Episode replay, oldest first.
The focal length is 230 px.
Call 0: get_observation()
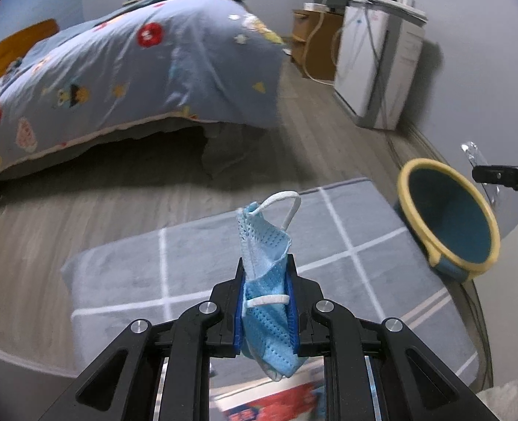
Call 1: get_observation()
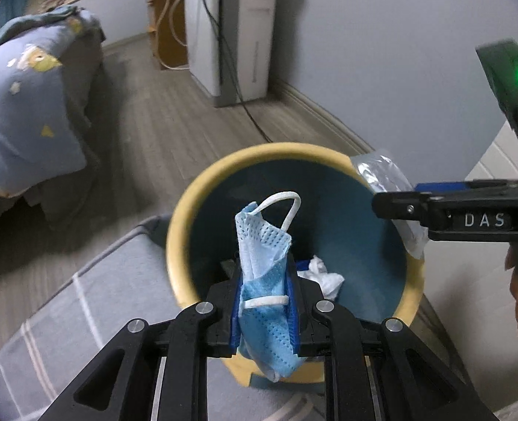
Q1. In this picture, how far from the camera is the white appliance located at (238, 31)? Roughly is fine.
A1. 58 cm

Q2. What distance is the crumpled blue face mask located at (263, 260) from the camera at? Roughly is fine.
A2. 11 cm

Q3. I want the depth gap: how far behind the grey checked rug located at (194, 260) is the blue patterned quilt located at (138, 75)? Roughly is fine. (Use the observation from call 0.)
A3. 19 cm

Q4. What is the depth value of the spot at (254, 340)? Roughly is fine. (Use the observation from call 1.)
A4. 9 cm

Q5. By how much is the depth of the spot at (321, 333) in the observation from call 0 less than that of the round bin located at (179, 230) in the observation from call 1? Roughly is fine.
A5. 13 cm

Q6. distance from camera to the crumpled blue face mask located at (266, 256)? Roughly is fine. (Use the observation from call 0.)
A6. 10 cm

